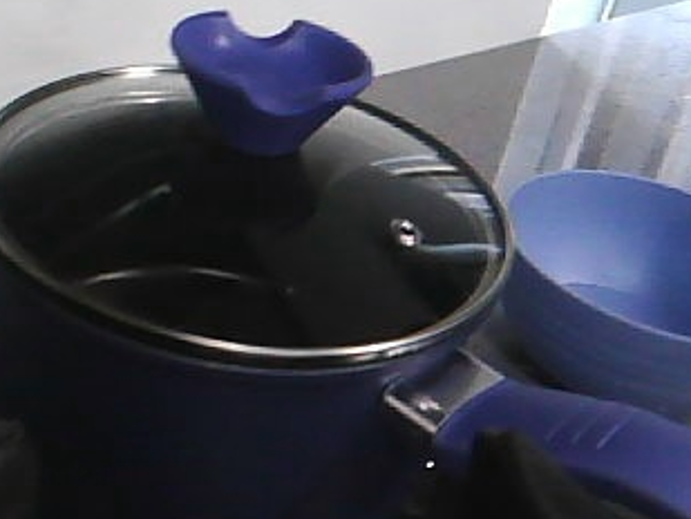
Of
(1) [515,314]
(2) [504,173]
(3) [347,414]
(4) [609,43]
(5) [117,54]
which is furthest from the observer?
(4) [609,43]

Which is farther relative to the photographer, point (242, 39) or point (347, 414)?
point (242, 39)

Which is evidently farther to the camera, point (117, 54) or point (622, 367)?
point (117, 54)

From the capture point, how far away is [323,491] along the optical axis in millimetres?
310

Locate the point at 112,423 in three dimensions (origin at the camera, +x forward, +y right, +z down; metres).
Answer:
(0.290, -0.061, 0.043)

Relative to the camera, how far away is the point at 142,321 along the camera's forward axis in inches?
10.70

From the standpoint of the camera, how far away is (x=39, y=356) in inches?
11.50

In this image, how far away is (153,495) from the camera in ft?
0.98

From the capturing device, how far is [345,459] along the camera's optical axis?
30.6cm

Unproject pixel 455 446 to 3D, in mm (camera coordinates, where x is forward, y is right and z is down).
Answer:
(288, 28, 47)

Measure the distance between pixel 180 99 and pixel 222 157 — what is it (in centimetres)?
3.9

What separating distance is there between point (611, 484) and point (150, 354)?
113 mm

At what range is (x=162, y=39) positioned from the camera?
64.1 cm

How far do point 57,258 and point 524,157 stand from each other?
1.626 ft

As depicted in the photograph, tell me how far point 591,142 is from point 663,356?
1.092ft

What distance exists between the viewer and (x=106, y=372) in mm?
281

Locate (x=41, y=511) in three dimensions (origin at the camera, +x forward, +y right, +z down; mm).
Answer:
(322, -89, 73)

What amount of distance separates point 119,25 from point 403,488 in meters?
0.37

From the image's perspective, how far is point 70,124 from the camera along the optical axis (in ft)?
1.13

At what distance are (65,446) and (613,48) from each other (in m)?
0.77

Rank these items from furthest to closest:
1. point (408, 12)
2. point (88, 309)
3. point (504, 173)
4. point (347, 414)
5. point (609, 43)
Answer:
point (609, 43), point (408, 12), point (504, 173), point (347, 414), point (88, 309)

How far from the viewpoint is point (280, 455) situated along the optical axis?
11.57 inches

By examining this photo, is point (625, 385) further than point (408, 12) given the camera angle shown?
No
